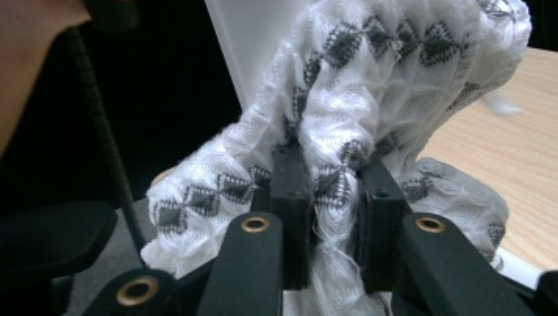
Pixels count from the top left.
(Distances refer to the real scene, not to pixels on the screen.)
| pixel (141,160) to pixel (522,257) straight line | 1.115 meters |
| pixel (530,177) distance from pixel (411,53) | 0.297 meters |
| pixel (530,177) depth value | 0.301 meters |
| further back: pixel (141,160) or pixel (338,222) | pixel (141,160) |
